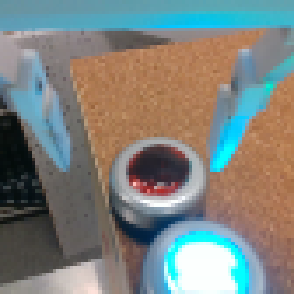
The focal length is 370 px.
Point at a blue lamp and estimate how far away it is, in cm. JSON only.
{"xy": [208, 260], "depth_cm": 19.0}
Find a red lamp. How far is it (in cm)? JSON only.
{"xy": [155, 173], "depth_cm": 23.4}
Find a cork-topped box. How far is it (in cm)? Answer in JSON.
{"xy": [166, 89], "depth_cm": 36.2}
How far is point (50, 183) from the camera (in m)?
1.25
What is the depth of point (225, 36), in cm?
42.7
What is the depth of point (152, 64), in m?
0.39
